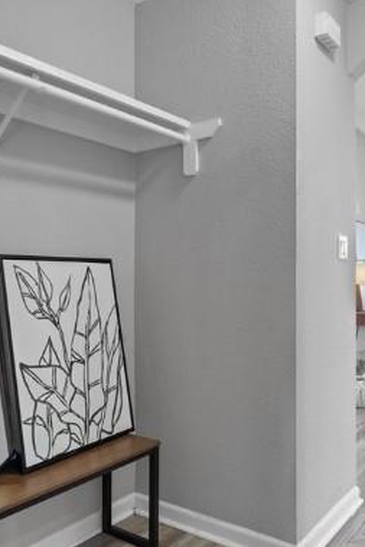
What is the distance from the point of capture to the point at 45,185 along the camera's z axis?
2.24m

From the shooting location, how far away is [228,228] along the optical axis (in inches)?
95.6

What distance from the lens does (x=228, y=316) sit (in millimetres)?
2424

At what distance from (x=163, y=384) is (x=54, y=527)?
2.57 feet

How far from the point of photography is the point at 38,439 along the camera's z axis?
2.02 metres

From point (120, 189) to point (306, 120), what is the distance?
946mm

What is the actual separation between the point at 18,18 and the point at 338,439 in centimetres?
240

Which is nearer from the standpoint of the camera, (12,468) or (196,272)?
(12,468)

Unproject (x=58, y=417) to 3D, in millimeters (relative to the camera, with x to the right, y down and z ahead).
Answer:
(-496, 570, 2127)

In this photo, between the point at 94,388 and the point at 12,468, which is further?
the point at 94,388

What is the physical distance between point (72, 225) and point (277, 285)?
0.94m

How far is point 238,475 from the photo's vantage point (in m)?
2.40

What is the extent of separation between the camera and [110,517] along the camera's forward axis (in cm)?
251

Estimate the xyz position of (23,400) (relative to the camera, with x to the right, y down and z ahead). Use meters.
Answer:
(-0.60, 0.47, 1.99)

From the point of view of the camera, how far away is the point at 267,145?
231cm

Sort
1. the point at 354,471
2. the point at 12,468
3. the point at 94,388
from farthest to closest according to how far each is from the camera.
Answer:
the point at 354,471 → the point at 94,388 → the point at 12,468

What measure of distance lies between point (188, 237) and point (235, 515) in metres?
1.26

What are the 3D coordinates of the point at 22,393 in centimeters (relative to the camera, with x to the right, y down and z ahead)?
(-60, 45, 199)

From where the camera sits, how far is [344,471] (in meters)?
2.74

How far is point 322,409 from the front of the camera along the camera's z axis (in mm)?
2500

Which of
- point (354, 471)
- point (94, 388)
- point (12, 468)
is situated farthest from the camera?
point (354, 471)

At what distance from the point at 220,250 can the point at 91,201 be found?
0.64m

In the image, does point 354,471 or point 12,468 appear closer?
point 12,468
